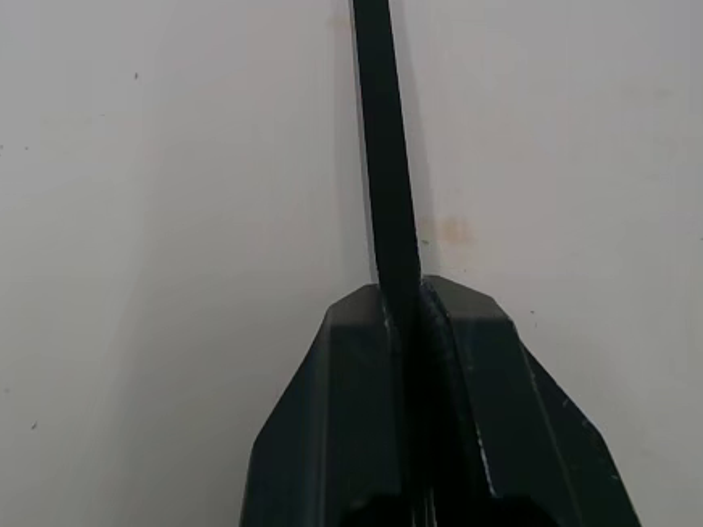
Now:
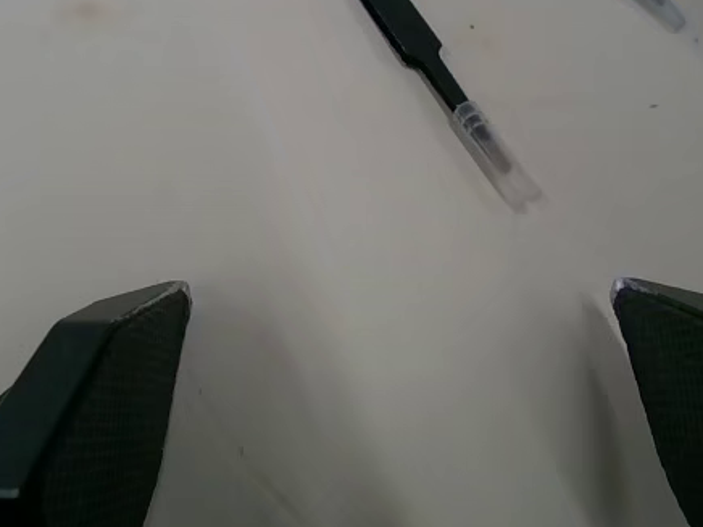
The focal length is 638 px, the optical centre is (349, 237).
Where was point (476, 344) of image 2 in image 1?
out of view
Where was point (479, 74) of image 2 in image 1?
out of view
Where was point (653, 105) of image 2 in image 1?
out of view
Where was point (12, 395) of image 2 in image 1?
on the gripper
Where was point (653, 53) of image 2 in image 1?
out of view
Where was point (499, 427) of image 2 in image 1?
out of view
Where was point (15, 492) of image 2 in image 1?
on the gripper
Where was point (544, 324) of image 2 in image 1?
out of view
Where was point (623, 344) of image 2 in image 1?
out of view
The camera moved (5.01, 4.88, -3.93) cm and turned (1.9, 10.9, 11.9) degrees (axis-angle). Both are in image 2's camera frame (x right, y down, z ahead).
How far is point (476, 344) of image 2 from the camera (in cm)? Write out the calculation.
Match in image 1: out of view, so can't triangulate
Depth by eye ≈ 10.5 cm
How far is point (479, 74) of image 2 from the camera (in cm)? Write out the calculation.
Match in image 1: out of view, so can't triangulate
Depth by eye ≈ 14.1 cm
